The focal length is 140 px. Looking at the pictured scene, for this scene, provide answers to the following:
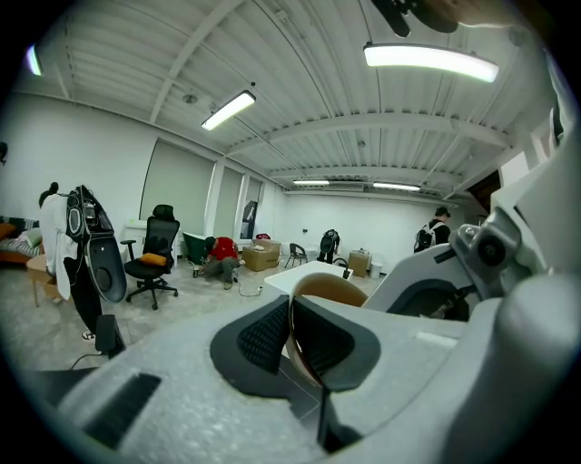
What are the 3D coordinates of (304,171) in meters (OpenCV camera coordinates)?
(0.425, -1.686, 3.986)

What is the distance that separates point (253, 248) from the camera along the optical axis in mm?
3104

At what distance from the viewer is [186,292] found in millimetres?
1565

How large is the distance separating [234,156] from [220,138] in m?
0.716

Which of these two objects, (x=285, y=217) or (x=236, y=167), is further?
(x=285, y=217)

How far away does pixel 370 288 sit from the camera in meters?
2.828

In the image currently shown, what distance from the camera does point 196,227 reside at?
3.058 meters

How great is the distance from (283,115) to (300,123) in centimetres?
32.5

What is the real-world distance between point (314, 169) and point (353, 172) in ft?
3.706

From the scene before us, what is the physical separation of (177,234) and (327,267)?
9.508 feet

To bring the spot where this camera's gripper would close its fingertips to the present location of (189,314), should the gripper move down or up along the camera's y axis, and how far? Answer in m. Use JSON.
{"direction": "down", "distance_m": 0.946}

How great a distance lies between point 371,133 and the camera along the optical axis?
190.6cm

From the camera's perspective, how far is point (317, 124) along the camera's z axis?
6.176 feet

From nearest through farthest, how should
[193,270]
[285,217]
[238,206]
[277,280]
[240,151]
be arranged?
[277,280] → [193,270] → [240,151] → [238,206] → [285,217]

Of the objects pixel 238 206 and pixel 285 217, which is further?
pixel 285 217

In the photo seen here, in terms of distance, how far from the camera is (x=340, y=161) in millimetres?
3200

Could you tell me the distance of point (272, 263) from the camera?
131.95 inches

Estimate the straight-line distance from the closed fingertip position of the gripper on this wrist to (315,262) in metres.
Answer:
2.490

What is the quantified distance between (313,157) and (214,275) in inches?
137.10

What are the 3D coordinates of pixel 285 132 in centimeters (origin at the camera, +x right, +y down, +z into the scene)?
(-9.2, -171.2, 219.4)

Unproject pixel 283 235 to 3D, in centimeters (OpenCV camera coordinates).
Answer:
(-29.4, 35.4, 578.7)

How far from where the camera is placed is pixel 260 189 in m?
4.798

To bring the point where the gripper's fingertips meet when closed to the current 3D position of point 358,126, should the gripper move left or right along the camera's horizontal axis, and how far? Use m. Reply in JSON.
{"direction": "right", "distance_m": 0.963}

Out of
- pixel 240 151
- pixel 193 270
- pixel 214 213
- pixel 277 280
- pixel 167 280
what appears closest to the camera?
pixel 277 280

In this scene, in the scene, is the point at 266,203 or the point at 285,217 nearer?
the point at 266,203

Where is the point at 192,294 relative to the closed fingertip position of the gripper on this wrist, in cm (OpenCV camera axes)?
(-138.3, 90.2, 144.0)

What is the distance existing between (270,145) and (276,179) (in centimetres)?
242.8
